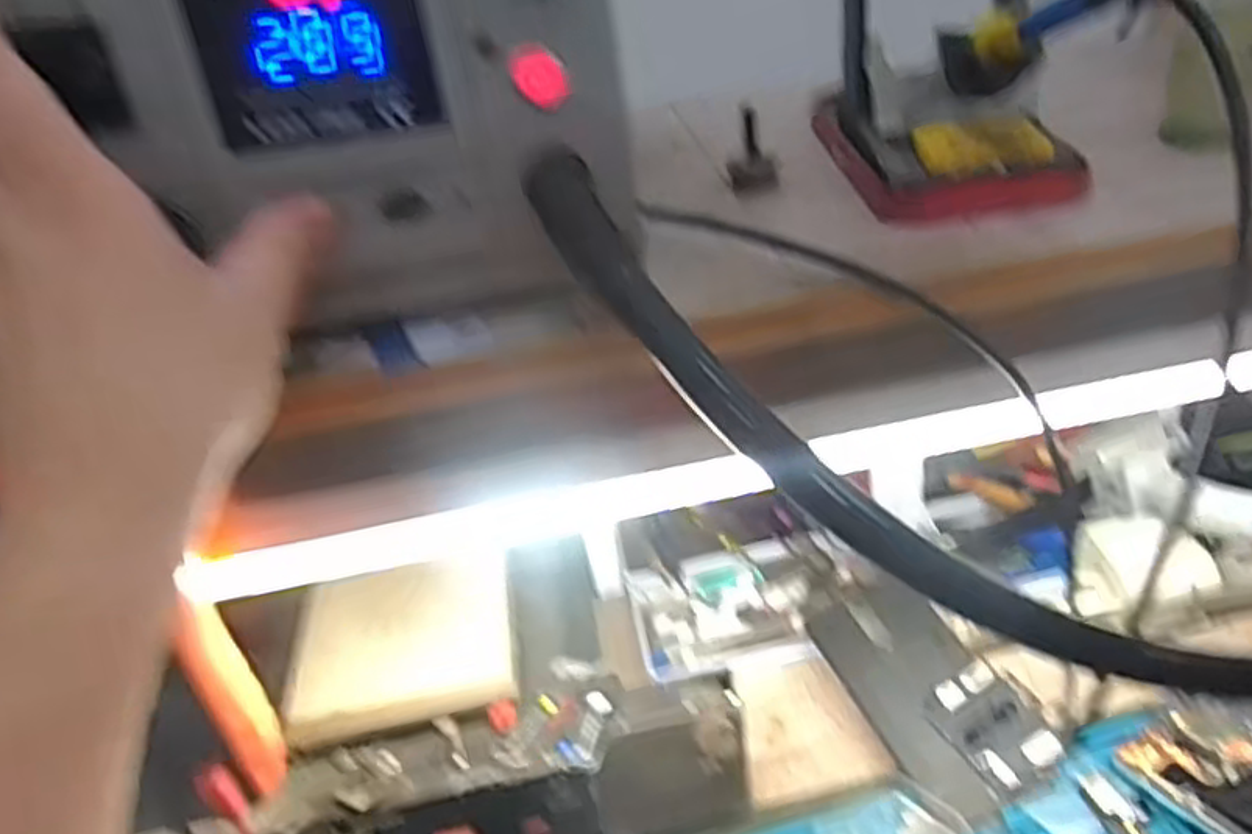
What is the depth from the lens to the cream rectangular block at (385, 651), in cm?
51.3
